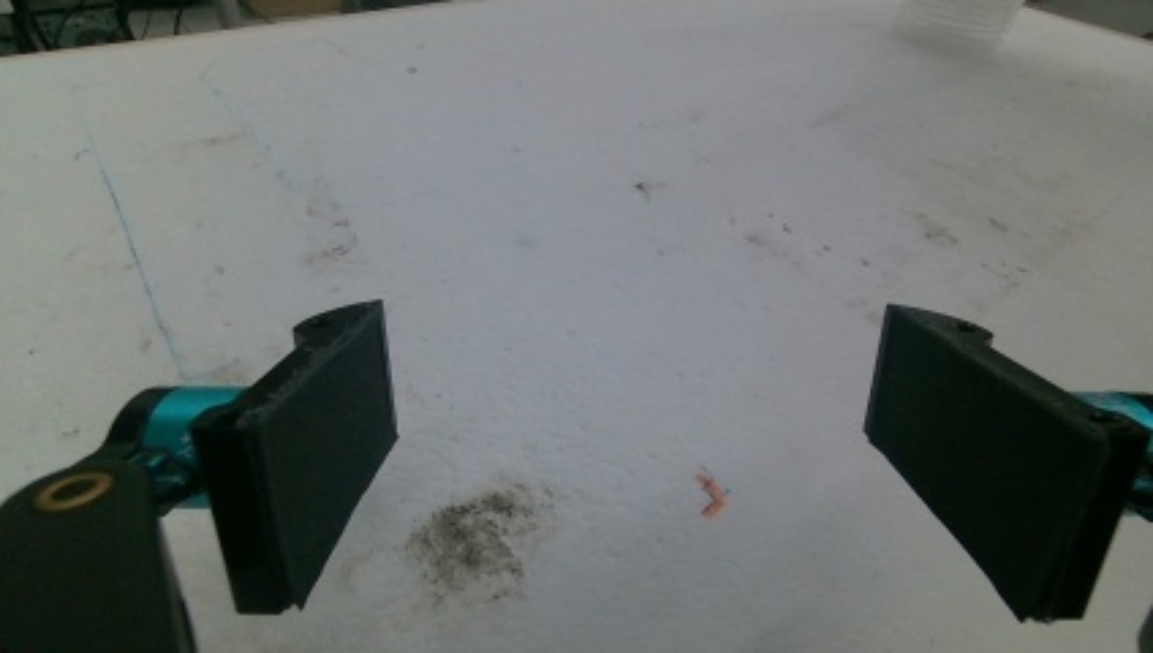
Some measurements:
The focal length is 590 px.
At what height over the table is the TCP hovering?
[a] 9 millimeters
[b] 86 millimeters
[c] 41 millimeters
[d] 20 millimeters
c
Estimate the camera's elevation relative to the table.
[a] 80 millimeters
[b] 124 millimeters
b
